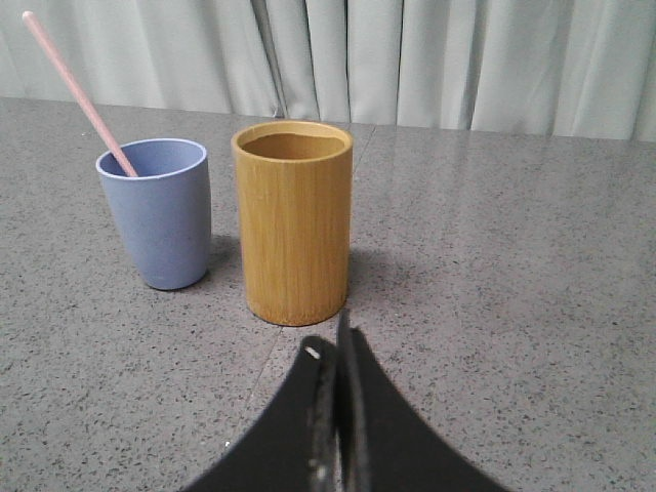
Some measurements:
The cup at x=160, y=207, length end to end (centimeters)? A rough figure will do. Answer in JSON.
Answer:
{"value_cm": 12}
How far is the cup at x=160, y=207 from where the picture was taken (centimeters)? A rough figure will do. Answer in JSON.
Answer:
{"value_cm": 36}
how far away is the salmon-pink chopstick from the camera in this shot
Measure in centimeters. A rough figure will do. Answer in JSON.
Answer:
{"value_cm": 32}
